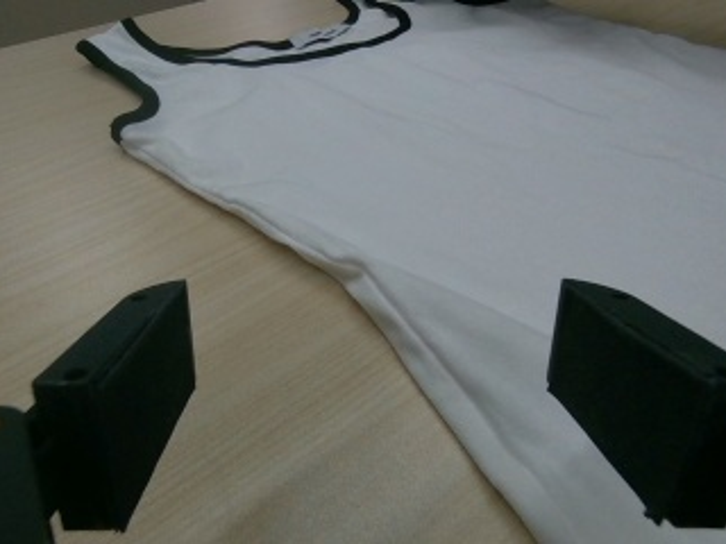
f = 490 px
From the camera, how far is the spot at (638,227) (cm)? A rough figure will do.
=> 20 centimetres.
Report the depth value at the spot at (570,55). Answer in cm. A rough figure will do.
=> 34 centimetres.
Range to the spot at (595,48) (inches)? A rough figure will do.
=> 14 inches.
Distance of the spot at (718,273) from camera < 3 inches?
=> No.
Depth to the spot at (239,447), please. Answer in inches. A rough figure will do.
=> 5 inches.
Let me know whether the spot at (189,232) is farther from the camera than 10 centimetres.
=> Yes.
